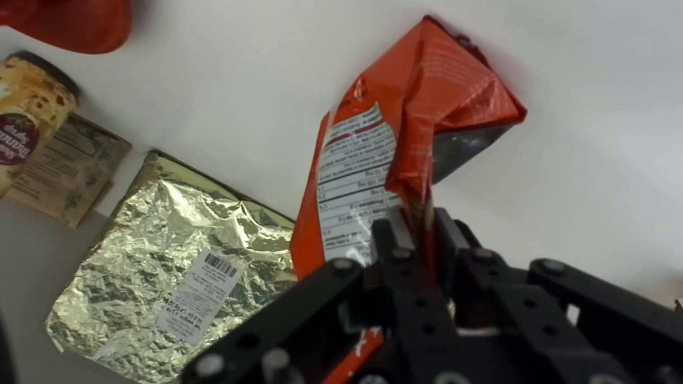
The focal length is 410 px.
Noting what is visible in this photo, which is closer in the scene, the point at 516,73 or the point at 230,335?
the point at 230,335

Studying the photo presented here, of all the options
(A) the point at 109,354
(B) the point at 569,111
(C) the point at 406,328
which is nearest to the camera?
(C) the point at 406,328

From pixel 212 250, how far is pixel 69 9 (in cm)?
31.2

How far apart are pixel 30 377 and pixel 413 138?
57.3cm

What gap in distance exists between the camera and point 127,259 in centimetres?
49.7

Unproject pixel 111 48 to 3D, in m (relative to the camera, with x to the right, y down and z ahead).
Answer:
(-0.162, -0.101, 0.287)

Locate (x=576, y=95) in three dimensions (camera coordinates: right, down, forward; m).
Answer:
(0.106, -0.044, 0.185)

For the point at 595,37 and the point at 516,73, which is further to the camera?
the point at 516,73

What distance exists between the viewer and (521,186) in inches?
10.37

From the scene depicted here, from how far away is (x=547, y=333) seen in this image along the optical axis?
8.7 centimetres

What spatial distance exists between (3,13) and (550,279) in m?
0.312

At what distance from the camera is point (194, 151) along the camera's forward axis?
1.530ft

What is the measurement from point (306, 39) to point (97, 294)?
1.399 ft

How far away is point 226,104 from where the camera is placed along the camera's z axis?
330 mm

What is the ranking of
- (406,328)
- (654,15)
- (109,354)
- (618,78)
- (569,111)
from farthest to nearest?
(109,354) > (569,111) > (618,78) > (654,15) > (406,328)

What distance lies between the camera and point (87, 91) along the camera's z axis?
44.3 cm

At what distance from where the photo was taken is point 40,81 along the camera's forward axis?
0.404m

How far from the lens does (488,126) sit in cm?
17.3

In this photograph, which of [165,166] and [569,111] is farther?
[165,166]

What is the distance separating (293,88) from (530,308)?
0.214m

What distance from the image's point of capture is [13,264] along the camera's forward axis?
512 mm

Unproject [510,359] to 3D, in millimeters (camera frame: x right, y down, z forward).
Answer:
(37, 36, 89)

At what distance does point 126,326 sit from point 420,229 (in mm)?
465
